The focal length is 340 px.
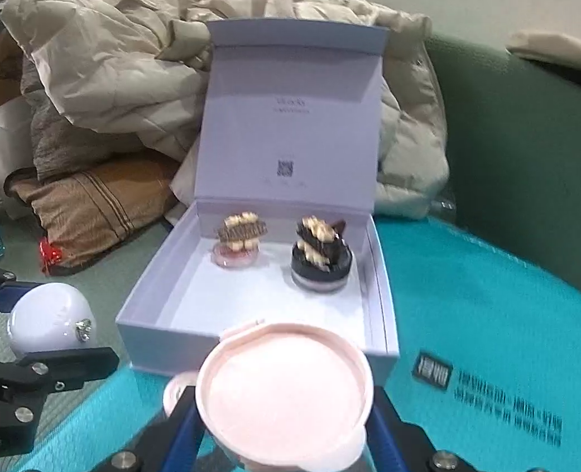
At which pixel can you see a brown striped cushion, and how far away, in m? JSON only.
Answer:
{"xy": [102, 207], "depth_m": 0.412}

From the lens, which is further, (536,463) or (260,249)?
(260,249)

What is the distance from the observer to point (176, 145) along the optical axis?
470 mm

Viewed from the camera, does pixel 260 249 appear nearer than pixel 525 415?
No

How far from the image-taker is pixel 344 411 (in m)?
0.10

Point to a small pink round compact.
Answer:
(179, 391)

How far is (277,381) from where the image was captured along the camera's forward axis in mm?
107

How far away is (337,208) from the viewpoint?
416mm

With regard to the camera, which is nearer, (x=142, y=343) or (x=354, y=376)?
(x=354, y=376)

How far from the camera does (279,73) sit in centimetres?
41.5

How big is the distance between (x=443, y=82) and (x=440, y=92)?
2.1cm

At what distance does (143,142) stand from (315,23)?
0.29 metres

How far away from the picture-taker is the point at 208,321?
0.32 metres

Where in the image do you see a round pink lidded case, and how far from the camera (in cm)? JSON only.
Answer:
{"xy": [283, 397], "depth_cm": 10.2}

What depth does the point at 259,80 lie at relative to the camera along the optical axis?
0.42 meters

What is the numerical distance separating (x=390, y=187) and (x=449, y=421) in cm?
34.6

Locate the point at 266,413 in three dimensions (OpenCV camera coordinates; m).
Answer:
(-0.007, 0.055, 0.097)

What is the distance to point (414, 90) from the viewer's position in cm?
50.8

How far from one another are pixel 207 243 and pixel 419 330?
0.913 feet

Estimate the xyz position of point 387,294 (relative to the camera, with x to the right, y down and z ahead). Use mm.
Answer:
(86, 50, 293)
